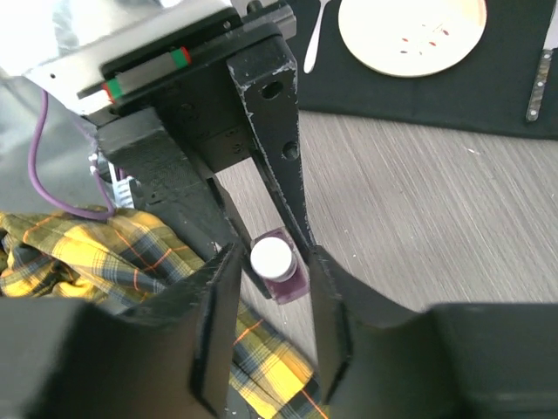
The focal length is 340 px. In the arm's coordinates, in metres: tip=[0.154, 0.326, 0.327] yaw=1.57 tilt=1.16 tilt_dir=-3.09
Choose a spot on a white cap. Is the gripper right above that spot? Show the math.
White cap: at (272, 259)
Going straight down, the gripper lands at: (273, 250)
Error right in the image: about 0.002 m
Error up in the image: about -0.007 m
Image right, in the arm's axes = (cos(yaw), sin(yaw)) = (cos(1.57), sin(1.57)) = (0.001, 1.000)
Image up, in the arm's axes = (-sin(yaw), cos(yaw)) = (-1.000, 0.001)
Move = error right * image right + error up * image up = 0.002 * (0.001, 1.000) + (-0.007) * (-1.000, 0.001) = (0.007, 0.002) m
Goal = tip + move = (0.154, 0.326) + (0.007, 0.002) = (0.161, 0.328) m
Distance to move = sqrt(0.007^2 + 0.002^2) = 0.007 m
Lined up (within 0.02 m)? 0.007 < 0.02, so yes
